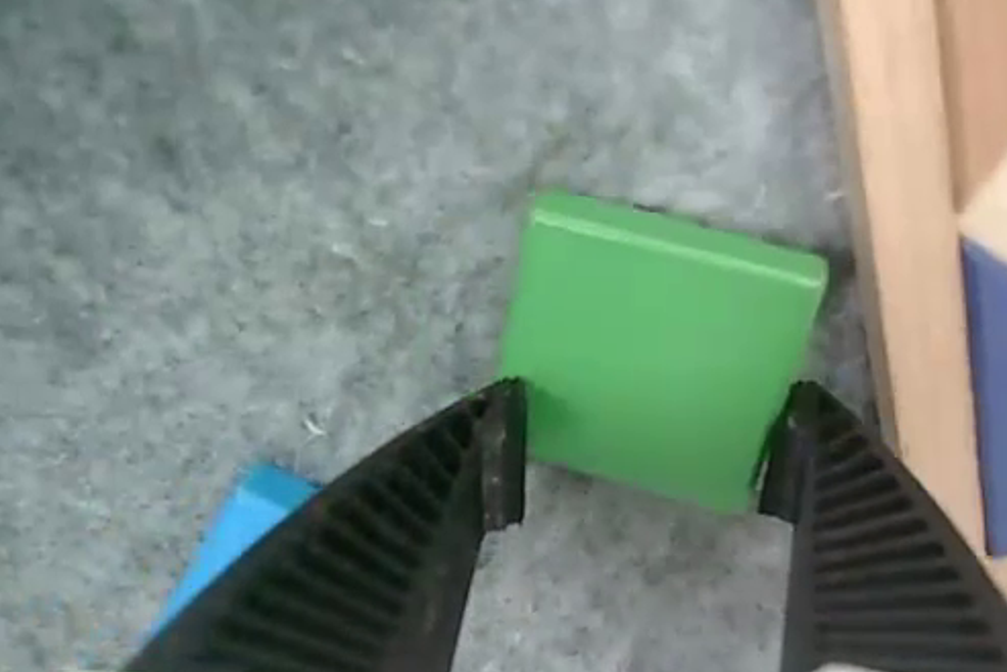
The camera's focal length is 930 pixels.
Q1. Find the distance between the wooden tray and the camera. Report lengths in centimetres. Use a full sentence.
A1. The wooden tray appears at a camera distance of 11.1 cm.

Q2. how far away is the green square from the camera in this shot
Report lengths in centimetres. Use a full sentence.
A2. From the lens, the green square is about 12.4 cm away.

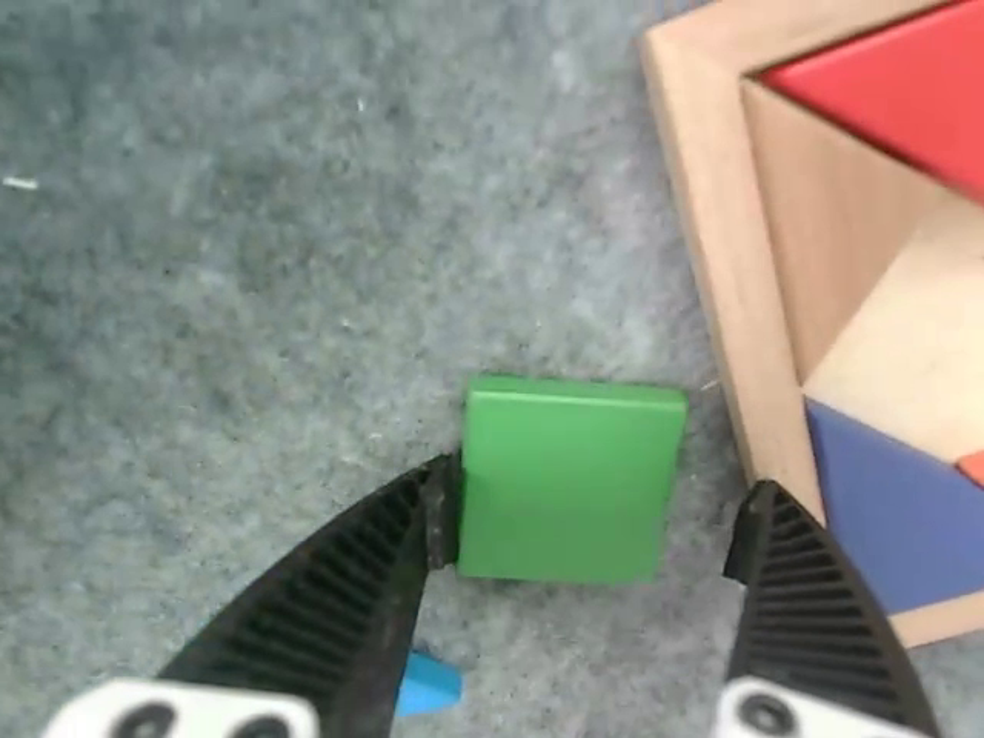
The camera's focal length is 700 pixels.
Q3. Find the distance between the wooden tray and the camera. Report lengths in centimetres. Use a full sentence.
A3. The wooden tray appears at a camera distance of 10.7 cm.

Q4. how far away is the green square from the camera in this shot
Report lengths in centimetres. Use a full sentence.
A4. From the lens, the green square is about 12.4 cm away.

